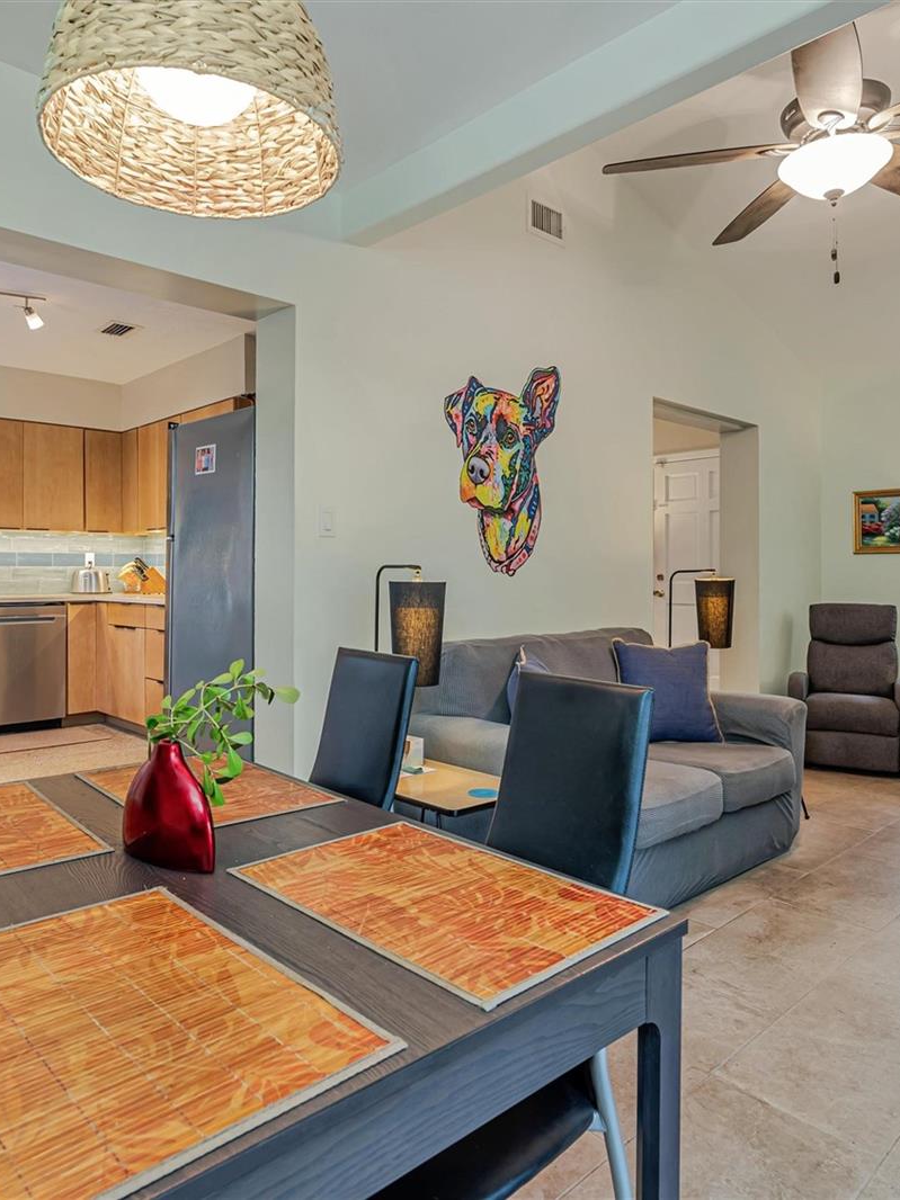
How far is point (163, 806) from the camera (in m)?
1.350
